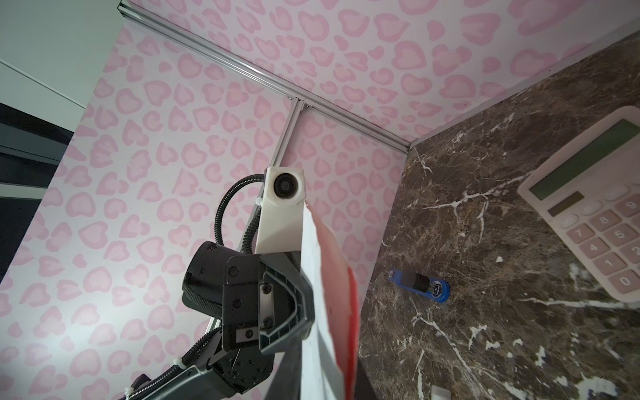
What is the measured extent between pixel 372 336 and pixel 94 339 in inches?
29.82

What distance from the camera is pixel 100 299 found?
2.056 feet

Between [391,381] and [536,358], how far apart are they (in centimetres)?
28.3

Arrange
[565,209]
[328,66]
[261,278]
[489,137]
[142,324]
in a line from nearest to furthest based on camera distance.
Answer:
[261,278], [565,209], [489,137], [328,66], [142,324]

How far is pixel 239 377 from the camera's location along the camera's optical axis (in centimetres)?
25.7

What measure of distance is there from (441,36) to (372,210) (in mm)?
487

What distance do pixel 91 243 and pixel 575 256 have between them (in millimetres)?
1009

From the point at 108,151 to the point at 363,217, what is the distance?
31.53 inches

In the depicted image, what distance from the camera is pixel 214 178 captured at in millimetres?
698

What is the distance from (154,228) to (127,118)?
319 millimetres

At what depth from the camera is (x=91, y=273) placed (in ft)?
2.06

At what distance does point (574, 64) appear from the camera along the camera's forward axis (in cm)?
32.9

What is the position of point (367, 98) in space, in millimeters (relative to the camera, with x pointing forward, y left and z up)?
(650, -144, 279)

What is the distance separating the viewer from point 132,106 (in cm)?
67.1

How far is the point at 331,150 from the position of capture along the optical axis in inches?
30.22

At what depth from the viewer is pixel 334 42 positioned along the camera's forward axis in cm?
51.8

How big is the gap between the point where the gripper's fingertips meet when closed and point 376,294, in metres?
0.57

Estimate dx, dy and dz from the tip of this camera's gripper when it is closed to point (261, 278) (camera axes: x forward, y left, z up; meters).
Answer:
(0.077, 0.042, -0.005)

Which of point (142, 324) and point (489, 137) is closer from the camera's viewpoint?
point (489, 137)

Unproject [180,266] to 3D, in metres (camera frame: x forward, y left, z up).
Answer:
(0.666, 0.411, -0.183)

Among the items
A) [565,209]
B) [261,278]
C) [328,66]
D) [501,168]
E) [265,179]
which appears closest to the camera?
[261,278]

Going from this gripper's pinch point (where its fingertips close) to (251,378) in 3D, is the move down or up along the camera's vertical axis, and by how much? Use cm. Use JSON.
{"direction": "down", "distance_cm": 14.1}

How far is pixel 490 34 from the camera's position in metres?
0.37

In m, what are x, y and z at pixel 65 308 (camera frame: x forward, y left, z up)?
(0.612, 0.691, -0.275)

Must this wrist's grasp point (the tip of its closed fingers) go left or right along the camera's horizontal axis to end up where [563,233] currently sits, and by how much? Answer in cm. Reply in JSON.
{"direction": "right", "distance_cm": 27.9}

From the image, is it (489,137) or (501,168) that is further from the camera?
(489,137)

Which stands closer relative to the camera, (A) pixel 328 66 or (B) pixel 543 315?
(B) pixel 543 315
